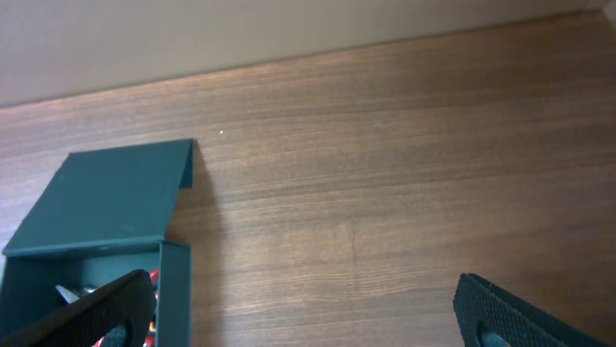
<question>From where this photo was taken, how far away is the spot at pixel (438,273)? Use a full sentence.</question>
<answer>In camera coordinates, the spot at pixel (438,273) has a depth of 40.8 cm.</answer>
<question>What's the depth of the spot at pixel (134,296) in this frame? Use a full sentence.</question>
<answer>Looking through the camera, the spot at pixel (134,296) is about 8.4 cm away.</answer>
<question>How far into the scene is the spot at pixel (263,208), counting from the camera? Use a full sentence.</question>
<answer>In this image, the depth of the spot at pixel (263,208) is roughly 45.0 cm.</answer>
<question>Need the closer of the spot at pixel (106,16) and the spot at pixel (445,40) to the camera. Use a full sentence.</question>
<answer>Measured from the camera, the closer of the spot at pixel (106,16) and the spot at pixel (445,40) is the spot at pixel (106,16).</answer>
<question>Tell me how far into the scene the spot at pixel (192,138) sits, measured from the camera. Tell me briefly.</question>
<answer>The spot at pixel (192,138) sits 49.3 cm from the camera.</answer>
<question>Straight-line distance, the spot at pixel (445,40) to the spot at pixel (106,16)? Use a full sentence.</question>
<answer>The direct distance between the spot at pixel (445,40) and the spot at pixel (106,16) works out to 51.3 cm.</answer>
